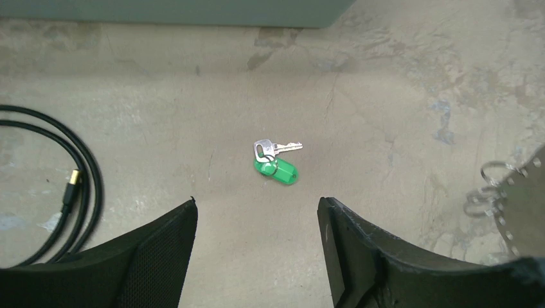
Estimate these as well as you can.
Dragging the mouse pointer from the silver key seen at (283, 147) to the black lead seen at (87, 186) in this image, which way would it move, left or right?
left
Would pulling the black lead seen at (87, 186) toward the silver key seen at (283, 147) mean dragging it to the right in the image?
yes
